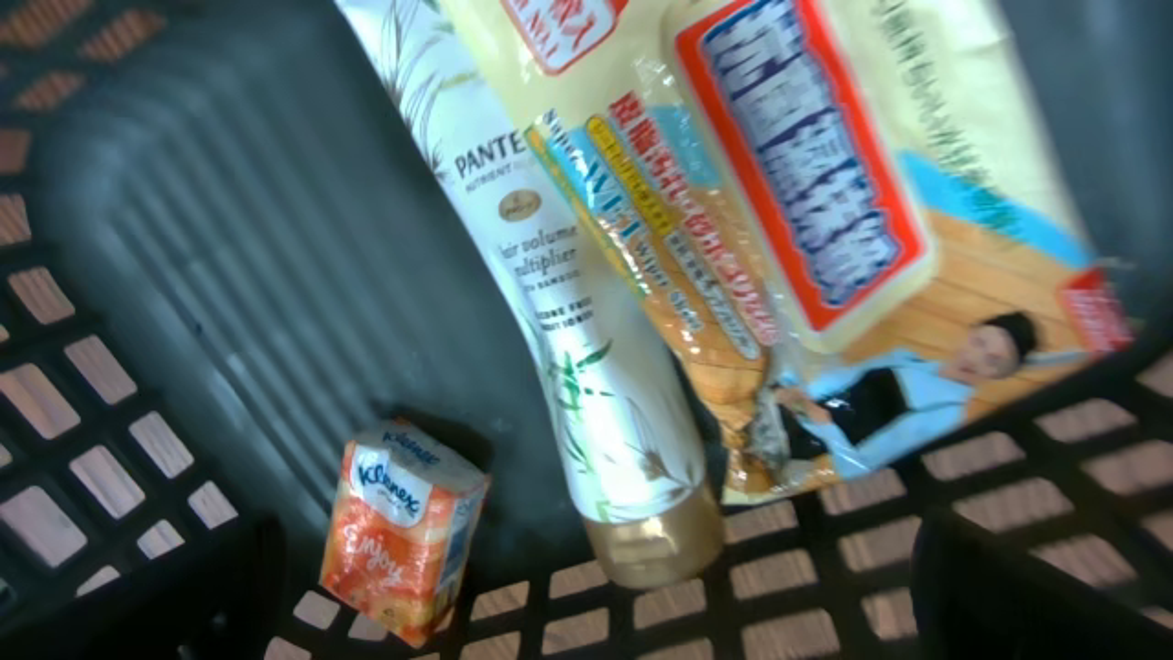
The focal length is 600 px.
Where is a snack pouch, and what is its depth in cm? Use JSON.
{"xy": [409, 497], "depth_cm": 21.3}
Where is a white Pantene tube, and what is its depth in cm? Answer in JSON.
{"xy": [625, 429], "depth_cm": 17.6}
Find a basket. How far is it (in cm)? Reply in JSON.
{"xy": [253, 305], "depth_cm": 22.8}
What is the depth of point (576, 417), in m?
0.18
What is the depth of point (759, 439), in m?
0.18
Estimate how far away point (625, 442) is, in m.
0.18
